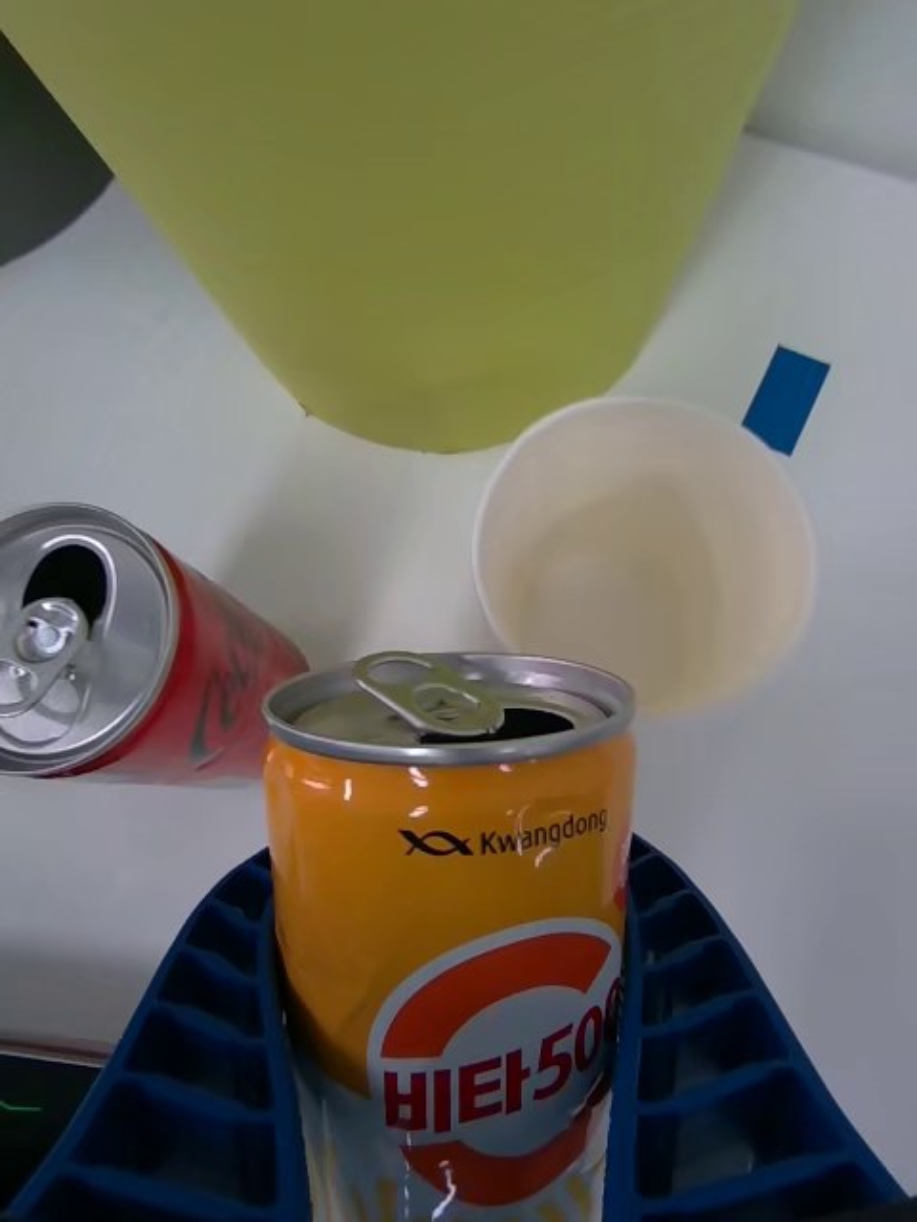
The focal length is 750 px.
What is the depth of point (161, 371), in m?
0.273
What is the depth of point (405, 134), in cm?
12.5
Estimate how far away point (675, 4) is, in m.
0.116
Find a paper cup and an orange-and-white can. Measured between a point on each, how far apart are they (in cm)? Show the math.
Paper cup: pixel (682, 558), depth ≈ 22.0 cm
Orange-and-white can: pixel (449, 888), depth ≈ 8.6 cm
Difference across the image ≈ 8.3 cm
Depth difference = 22.0 - 8.6 = 13.4 cm
Straight-line distance = sqrt(difference across the image^2 + depth difference^2) = sqrt(8.3^2 + 13.4^2) = 15.8 cm
